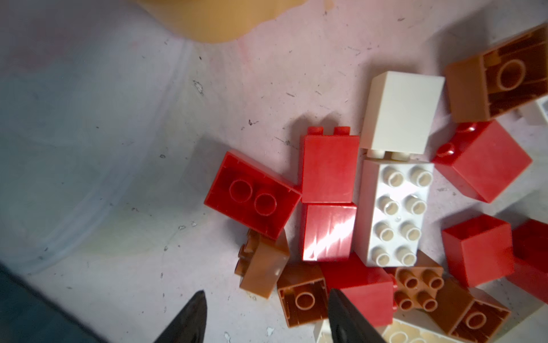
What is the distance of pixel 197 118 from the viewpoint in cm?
11.8

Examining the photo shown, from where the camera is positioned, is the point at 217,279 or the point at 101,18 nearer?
the point at 101,18

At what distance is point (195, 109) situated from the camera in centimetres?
11.7

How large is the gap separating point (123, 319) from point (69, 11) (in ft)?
0.652

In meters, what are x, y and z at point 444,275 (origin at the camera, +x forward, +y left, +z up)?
(0.149, -0.138, -0.067)

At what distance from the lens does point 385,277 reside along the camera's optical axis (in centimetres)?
11.9

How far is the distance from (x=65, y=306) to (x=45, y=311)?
0.011m

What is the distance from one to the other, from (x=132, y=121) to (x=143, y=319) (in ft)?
0.483

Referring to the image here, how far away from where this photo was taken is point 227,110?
0.384 ft

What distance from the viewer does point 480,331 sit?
5.54 inches

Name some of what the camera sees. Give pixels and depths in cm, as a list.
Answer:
- tipped brown brick (262,267): 11.5 cm

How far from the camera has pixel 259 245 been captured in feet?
0.369

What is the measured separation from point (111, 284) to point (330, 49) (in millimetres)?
217

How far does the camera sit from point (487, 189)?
0.380ft

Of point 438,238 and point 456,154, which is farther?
point 438,238

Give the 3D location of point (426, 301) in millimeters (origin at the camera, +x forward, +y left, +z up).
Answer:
(128, -107, -74)

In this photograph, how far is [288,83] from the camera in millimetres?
113
